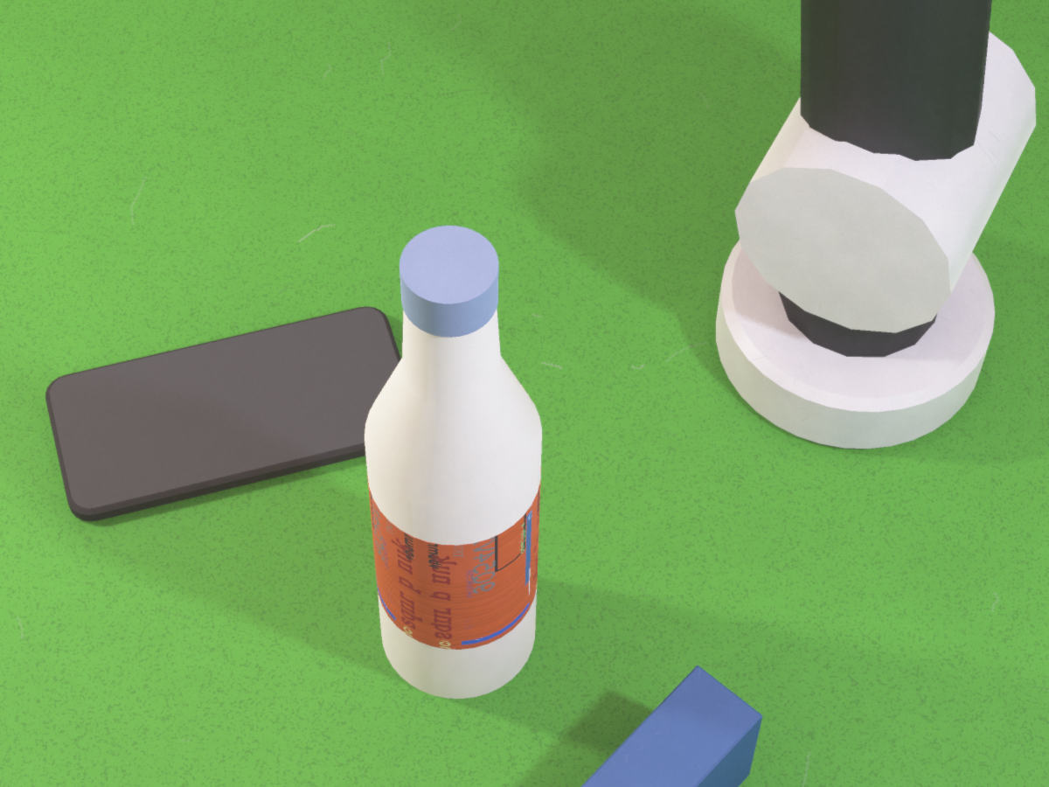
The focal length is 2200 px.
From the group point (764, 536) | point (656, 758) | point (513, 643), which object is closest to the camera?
point (656, 758)

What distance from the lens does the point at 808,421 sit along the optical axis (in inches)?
35.14

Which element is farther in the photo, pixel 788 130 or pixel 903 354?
pixel 903 354

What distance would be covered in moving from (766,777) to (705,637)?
0.204 feet

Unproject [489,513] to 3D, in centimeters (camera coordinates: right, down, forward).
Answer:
(-1.2, 4.0, 73.1)

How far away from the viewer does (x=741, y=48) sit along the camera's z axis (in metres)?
1.031

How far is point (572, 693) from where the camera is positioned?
840 millimetres

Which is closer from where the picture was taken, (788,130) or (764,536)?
(788,130)

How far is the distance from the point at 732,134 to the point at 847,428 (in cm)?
17.8

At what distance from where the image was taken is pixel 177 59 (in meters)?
1.023

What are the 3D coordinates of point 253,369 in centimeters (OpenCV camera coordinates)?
(-11.3, -1.0, 91.4)

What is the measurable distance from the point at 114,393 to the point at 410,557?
205 mm

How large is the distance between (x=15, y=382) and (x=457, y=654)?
24.0 centimetres

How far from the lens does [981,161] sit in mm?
811

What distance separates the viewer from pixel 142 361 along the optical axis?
0.915 m

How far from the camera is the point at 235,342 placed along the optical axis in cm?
92.1

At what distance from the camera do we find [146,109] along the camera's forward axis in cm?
100.5

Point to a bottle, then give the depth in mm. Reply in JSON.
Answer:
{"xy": [454, 479], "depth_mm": 717}
